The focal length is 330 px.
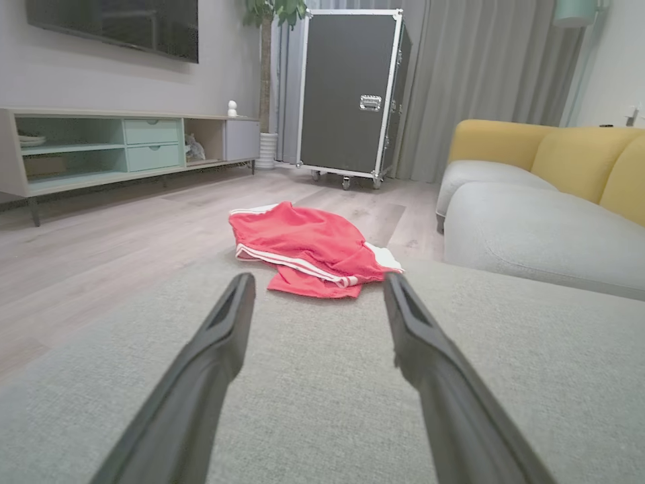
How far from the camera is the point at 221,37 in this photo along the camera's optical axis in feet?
9.343

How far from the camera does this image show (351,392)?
0.800ft

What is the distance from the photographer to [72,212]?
1.692 metres

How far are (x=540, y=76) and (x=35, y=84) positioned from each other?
12.833 feet

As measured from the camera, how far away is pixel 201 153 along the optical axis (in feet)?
8.611

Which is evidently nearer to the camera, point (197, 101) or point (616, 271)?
point (616, 271)

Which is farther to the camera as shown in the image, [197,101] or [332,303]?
[197,101]

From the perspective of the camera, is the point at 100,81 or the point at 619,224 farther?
the point at 100,81

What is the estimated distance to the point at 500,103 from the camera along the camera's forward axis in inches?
129.61

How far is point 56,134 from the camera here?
1.685 meters

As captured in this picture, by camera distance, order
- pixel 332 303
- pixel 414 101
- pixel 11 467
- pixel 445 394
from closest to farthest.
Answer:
pixel 445 394, pixel 11 467, pixel 332 303, pixel 414 101

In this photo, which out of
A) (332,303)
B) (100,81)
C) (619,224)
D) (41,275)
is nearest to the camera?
(332,303)

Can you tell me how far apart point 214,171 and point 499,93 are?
2871 millimetres

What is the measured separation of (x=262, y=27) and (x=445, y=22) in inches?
69.79

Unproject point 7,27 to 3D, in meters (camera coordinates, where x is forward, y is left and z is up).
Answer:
(1.437, 1.450, 0.995)

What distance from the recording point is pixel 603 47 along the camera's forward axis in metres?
2.507

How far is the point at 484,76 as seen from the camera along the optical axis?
10.713 feet

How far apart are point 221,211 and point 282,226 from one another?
154.5 cm

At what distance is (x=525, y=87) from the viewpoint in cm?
319.4

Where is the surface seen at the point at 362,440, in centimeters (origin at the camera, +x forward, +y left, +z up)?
(21.0, -2.6, -13.1)

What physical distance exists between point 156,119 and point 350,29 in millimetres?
1537

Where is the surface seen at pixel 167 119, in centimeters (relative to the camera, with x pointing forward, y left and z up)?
(204.4, 96.3, 76.3)

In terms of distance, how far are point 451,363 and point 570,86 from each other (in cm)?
405.6
